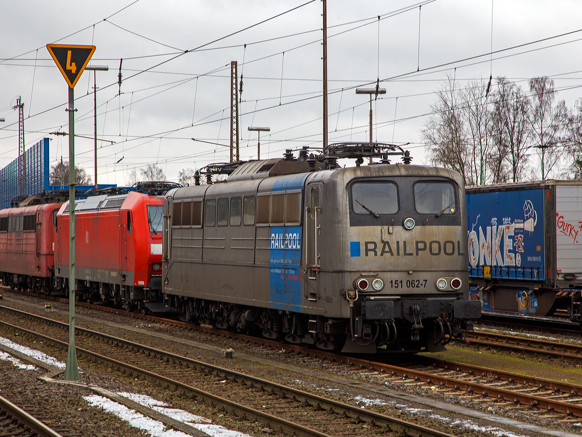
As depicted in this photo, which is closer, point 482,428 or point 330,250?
point 482,428

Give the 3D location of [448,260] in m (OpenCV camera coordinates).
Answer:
(2.69, 0.72, 12.26)

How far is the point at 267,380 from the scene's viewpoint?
10.5 m

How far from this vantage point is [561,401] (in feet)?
29.3

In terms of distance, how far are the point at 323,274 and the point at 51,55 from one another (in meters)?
5.59

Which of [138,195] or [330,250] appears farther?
[138,195]

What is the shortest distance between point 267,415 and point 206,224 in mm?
8553

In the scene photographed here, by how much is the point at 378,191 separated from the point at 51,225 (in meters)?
21.0

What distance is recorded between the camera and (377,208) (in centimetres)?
1213

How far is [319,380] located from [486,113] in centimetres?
3744

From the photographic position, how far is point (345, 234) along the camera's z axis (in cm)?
1185

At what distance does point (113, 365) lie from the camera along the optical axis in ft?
42.5

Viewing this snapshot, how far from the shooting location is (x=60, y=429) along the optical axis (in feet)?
26.8

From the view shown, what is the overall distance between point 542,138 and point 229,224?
3482 cm

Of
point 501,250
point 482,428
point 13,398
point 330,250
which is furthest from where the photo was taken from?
point 501,250

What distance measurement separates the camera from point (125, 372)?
12.4m

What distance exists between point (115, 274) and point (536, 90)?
3311 cm

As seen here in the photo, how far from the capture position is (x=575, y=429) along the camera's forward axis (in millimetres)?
8031

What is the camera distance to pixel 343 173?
12.0 metres

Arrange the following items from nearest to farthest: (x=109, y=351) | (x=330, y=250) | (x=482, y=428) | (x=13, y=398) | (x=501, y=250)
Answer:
(x=482, y=428), (x=13, y=398), (x=330, y=250), (x=109, y=351), (x=501, y=250)

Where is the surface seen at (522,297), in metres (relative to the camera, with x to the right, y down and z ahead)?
(5.77, 1.98, 17.88)

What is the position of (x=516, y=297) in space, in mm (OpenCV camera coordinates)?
(5706, 2005, 18142)

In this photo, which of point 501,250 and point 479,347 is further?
point 501,250
